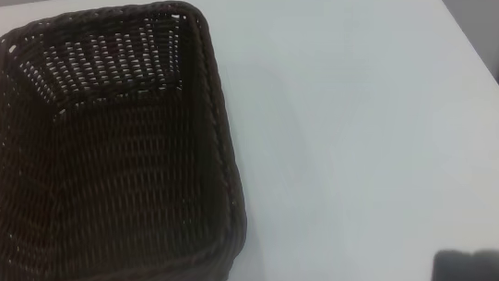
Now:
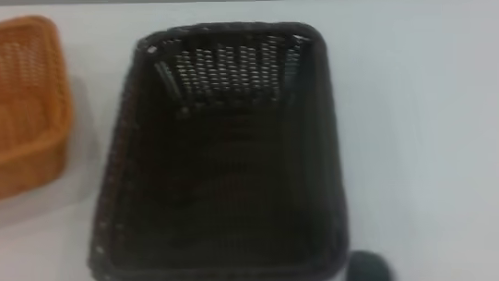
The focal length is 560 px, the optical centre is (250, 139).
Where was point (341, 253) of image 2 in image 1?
[236, 233]
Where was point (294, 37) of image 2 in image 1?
[172, 17]
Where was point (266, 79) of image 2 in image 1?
[148, 66]
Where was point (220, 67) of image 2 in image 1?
[96, 59]
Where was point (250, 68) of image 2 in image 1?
[129, 57]
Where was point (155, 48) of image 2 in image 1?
[15, 47]
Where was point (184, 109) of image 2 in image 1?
[62, 111]
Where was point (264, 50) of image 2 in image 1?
[141, 35]
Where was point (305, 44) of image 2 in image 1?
[184, 23]
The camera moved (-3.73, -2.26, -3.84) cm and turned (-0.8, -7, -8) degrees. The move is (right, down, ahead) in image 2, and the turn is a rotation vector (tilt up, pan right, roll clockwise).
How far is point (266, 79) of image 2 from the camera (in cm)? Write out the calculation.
Match in image 1: (148, 66)
Lens distortion: small
With the camera's turn undone = (148, 66) rotated by (0.8, 7, 8) degrees = (229, 50)
Shift in x = 229 − 266 = -37 px
Pixels from centre = 229 − 250 = -21 px
Depth = (focal length × move right − pixels from centre × move ahead) / shift = (560 × (-3.73) − (-21) × (-3.84)) / (-37) = (-2088.8 − 80.64) / (-37) = -2169.44 / (-37) = 58.6 cm
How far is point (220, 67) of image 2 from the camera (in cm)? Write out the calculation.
Match in image 1: (96, 59)
Lens distortion: small
With the camera's turn undone = (96, 59) rotated by (0.8, 7, 8) degrees = (180, 38)
Shift in x = 180 − 220 = -40 px
Pixels from centre = 180 − 250 = -70 px
Depth = (focal length × move right − pixels from centre × move ahead) / shift = (560 × (-3.73) − (-70) × (-3.84)) / (-40) = (-2088.8 − 268.8) / (-40) = -2357.6 / (-40) = 58.9 cm
